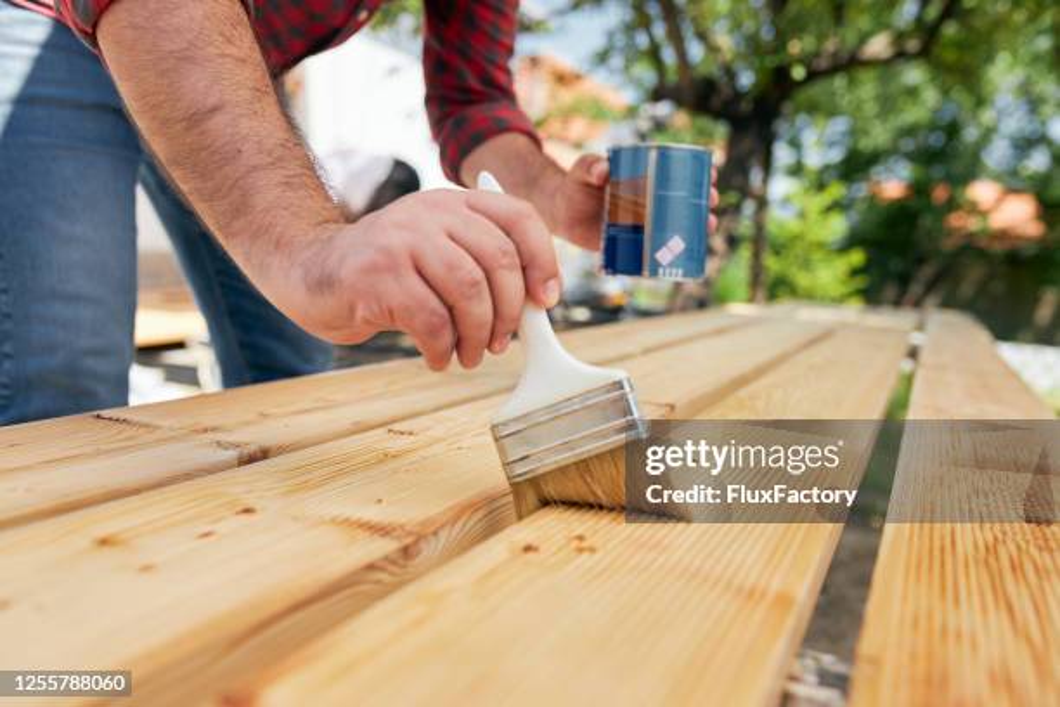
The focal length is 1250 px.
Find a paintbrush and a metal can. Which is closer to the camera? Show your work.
Paintbrush: pixel (562, 421), depth ~ 74.4 cm
Metal can: pixel (657, 212), depth ~ 106.8 cm
Depths: 74.4 < 106.8
Closer to the camera: paintbrush
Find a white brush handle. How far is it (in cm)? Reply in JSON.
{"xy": [546, 357], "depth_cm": 75.1}
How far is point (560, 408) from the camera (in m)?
0.742
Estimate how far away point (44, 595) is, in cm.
61.8
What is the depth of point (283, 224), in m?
0.793
